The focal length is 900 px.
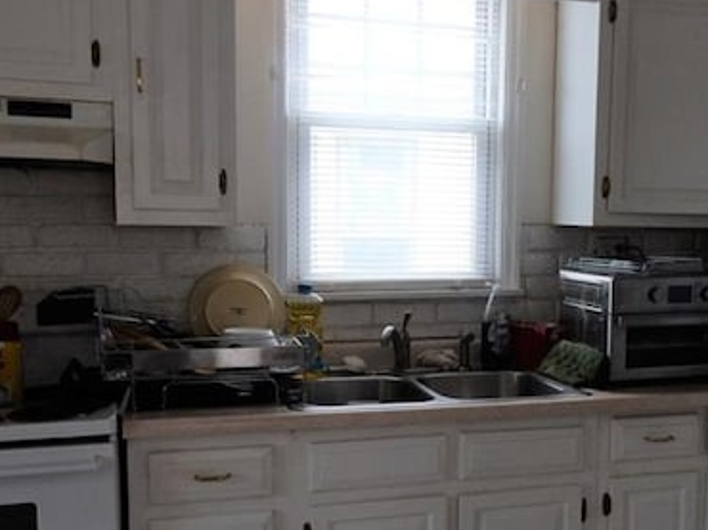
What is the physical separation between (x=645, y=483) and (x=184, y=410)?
1.30 metres

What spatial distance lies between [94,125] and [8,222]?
45 cm

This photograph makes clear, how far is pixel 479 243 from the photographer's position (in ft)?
10.3

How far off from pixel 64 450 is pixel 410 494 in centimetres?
86

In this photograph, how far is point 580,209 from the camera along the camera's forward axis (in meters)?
2.92

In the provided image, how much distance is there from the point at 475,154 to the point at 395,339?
2.37 feet

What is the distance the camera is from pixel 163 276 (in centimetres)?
283

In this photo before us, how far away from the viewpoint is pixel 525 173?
10.3ft

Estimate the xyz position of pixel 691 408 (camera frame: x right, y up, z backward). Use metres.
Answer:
(0.98, -0.42, -2.51)

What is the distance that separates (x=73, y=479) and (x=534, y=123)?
191cm

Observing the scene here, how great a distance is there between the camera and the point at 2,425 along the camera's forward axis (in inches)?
83.0

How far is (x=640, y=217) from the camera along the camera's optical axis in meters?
2.87

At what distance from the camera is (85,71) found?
8.18ft

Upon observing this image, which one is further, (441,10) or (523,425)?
(441,10)

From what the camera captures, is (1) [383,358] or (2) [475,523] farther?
(1) [383,358]

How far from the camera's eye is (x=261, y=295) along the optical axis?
2.84m

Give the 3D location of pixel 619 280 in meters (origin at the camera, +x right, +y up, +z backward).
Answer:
(0.79, -0.04, -2.63)

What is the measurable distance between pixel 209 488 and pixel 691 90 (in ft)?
6.28

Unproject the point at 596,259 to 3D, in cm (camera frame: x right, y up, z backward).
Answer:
(82, 2, -298)

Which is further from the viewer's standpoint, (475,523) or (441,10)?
(441,10)

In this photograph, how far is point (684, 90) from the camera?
9.32ft
